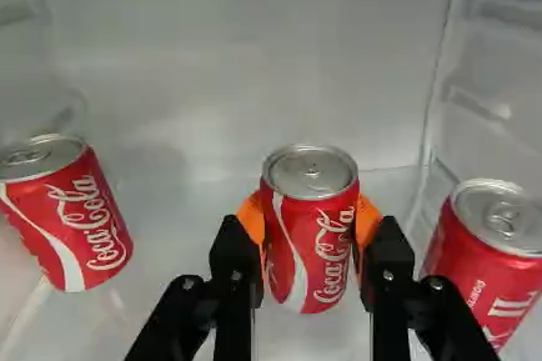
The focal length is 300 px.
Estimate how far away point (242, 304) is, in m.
0.115
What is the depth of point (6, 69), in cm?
20.7
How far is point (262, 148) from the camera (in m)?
0.343
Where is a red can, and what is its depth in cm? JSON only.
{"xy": [46, 184], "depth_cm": 17.2}
